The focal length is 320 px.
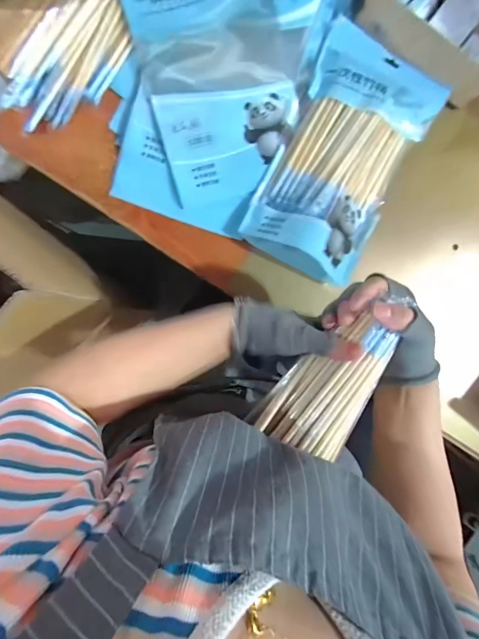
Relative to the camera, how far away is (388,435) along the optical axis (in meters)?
0.346

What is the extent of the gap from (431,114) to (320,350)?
41.7 centimetres

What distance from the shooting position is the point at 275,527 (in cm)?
18.3

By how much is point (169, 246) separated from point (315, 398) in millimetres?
294

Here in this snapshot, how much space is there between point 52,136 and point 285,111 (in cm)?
31.8

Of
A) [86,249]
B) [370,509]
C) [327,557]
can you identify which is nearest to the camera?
[327,557]

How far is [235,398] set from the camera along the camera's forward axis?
44.9 cm

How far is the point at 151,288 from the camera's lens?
899 mm

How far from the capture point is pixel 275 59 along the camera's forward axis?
17.62 inches

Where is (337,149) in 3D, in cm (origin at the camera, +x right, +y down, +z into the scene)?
(13.4, -23.2, 43.7)

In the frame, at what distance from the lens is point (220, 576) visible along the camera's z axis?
0.172m

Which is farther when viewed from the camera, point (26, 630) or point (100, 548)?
point (100, 548)

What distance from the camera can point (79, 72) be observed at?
421 mm

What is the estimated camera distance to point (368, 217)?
1.482 ft

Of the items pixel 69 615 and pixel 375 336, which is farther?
pixel 375 336

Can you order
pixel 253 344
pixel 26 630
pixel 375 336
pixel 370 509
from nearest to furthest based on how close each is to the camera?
pixel 26 630 → pixel 370 509 → pixel 375 336 → pixel 253 344

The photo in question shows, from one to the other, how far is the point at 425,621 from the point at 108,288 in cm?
85.5

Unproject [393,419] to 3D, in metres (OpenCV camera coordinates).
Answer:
(0.164, 0.106, 0.341)

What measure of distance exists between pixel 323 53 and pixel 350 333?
0.422m

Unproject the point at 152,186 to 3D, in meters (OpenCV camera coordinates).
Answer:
(-0.121, -0.184, 0.446)

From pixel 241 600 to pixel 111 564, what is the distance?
6.9 cm

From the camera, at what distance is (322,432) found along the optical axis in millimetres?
294

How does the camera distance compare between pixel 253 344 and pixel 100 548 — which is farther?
pixel 253 344
